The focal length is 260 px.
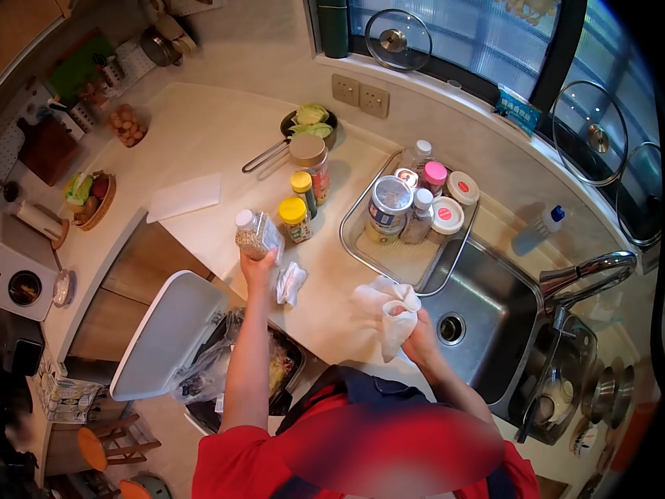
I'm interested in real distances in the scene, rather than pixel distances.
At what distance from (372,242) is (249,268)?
0.302 metres

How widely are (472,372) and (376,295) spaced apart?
1.831 feet

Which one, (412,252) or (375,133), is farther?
(375,133)

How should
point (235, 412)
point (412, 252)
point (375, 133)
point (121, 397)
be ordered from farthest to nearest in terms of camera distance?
point (375, 133)
point (412, 252)
point (121, 397)
point (235, 412)

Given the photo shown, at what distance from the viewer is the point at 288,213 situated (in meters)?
0.536

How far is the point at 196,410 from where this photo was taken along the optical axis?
0.541m

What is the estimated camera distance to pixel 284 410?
568mm

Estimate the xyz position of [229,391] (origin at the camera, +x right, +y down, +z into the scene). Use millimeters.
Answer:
(-172, 248, 365)

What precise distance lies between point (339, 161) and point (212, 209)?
1.330 feet

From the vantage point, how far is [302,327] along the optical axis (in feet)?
1.819

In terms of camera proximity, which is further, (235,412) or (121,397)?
(121,397)

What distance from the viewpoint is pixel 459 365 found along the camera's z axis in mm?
701

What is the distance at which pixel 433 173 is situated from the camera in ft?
1.726

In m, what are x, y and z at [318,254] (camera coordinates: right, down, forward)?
(-0.035, 0.012, 0.622)

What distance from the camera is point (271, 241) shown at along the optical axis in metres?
0.524

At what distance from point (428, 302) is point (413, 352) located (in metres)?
0.414

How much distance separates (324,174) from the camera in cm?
59.4

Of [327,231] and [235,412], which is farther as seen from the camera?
[327,231]

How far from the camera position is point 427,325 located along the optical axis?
37.5cm

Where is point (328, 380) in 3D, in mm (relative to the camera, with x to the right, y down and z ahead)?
(-1, 259, 457)

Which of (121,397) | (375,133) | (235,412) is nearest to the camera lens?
(235,412)

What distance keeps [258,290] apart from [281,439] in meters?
0.321

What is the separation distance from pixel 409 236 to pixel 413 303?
0.221m
